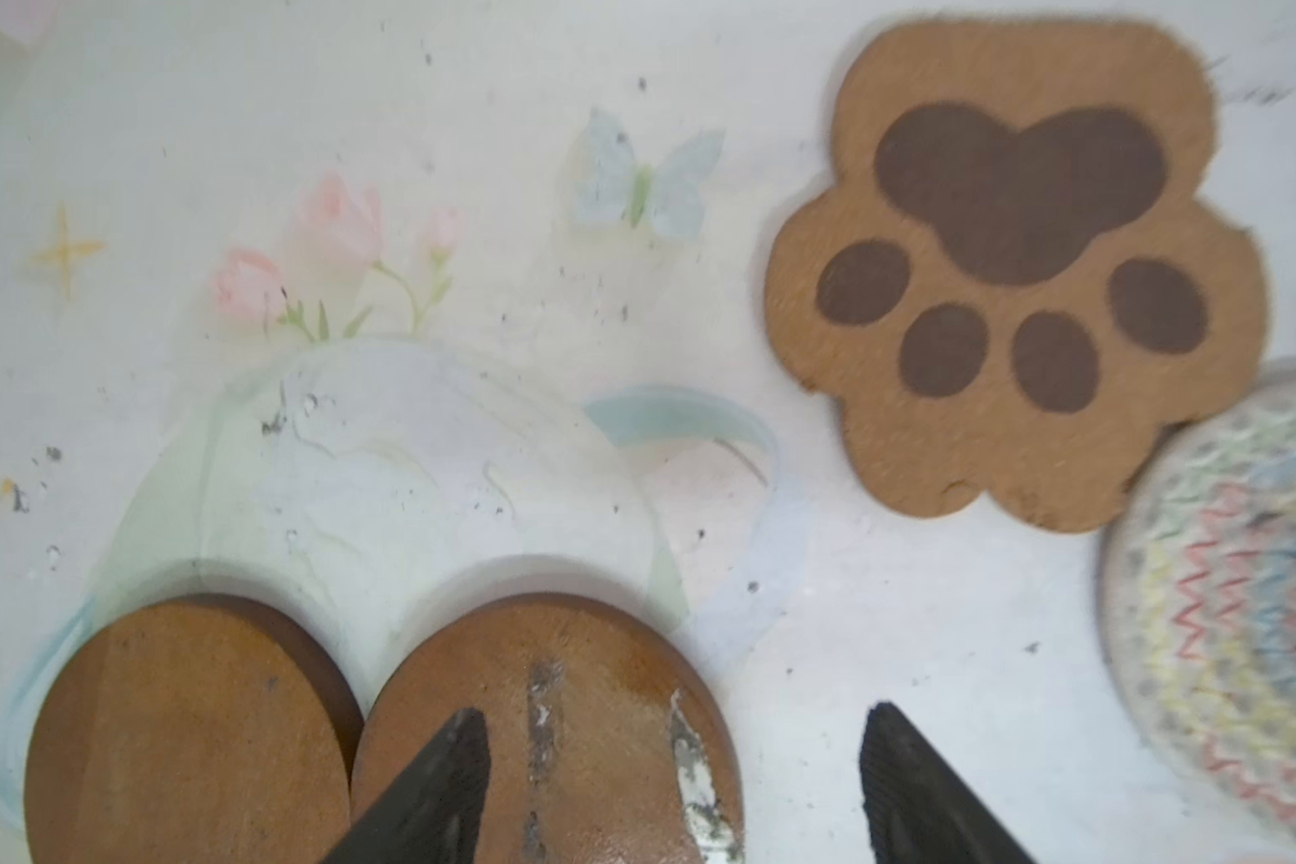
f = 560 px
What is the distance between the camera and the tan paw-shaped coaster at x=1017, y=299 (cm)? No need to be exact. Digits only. 14
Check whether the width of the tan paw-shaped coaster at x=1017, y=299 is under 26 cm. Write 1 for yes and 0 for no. 1
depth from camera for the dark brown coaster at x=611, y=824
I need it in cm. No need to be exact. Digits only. 15
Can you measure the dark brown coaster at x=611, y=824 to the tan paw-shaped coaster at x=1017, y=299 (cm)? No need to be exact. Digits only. 16
